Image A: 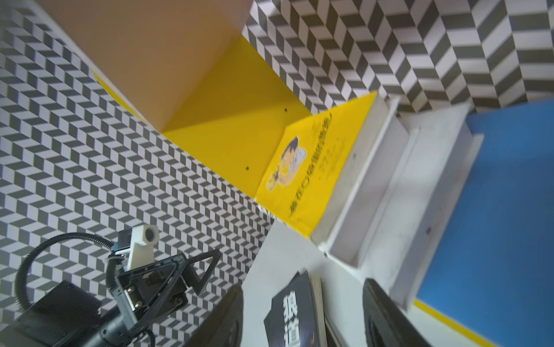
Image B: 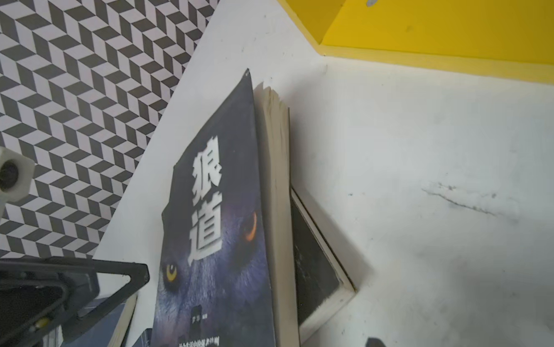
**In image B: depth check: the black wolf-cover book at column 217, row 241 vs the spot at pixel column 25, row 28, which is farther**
spot at pixel column 25, row 28

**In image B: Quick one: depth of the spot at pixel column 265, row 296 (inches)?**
6

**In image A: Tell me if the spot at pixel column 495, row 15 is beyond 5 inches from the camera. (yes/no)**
yes

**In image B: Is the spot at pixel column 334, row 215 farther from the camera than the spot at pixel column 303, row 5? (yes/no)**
no

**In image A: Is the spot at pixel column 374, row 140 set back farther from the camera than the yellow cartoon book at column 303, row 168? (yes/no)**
no

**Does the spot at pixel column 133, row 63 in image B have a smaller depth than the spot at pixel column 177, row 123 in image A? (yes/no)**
no

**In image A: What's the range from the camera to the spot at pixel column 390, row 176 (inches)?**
8

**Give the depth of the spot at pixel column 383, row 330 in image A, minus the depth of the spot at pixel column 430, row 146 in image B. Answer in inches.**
-4

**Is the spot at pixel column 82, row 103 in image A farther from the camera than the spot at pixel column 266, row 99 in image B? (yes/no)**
yes

